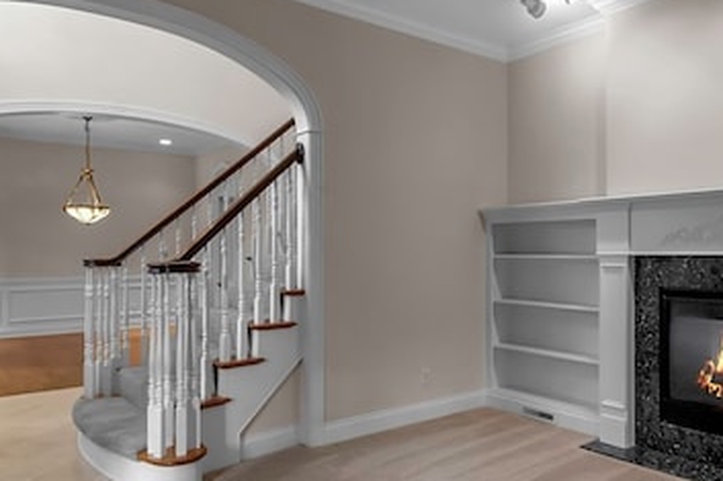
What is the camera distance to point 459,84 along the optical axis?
4.62 meters

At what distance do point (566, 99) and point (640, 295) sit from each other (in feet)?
5.37

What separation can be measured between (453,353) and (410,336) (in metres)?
0.45

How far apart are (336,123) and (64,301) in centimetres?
714

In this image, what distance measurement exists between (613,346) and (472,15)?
2549mm

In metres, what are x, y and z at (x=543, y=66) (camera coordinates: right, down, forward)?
(1.46, -1.38, 4.51)

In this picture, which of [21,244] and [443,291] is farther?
[21,244]

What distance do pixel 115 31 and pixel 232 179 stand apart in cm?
280

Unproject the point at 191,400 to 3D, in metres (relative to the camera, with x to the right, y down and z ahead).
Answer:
(-0.91, 0.89, 3.39)

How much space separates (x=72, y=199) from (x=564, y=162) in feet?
24.5

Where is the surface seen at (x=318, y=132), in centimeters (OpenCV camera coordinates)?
(-25, -71, 398)

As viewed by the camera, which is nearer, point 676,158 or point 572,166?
point 676,158

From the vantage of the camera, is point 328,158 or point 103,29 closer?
point 328,158

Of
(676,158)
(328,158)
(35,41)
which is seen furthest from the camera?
(35,41)

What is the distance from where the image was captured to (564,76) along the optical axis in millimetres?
4326

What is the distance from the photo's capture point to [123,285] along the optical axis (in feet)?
15.8

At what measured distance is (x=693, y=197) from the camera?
314 centimetres

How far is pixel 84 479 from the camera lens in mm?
3576

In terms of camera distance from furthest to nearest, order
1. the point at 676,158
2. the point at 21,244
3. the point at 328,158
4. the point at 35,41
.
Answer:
1. the point at 21,244
2. the point at 35,41
3. the point at 328,158
4. the point at 676,158

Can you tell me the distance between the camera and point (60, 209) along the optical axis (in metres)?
9.44

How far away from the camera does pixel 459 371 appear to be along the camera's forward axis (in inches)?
179

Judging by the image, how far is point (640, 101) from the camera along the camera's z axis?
358cm

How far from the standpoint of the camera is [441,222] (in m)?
4.50
